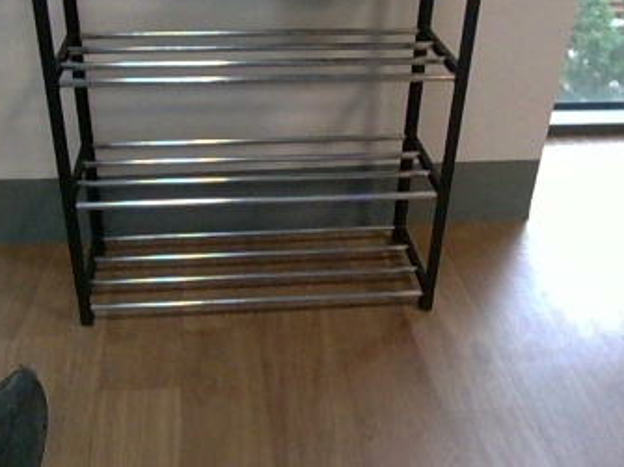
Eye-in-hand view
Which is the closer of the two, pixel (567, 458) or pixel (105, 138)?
pixel (567, 458)
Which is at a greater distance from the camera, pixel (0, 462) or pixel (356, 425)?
pixel (356, 425)
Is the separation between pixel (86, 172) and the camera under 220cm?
yes
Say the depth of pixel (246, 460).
76cm
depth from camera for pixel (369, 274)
104cm
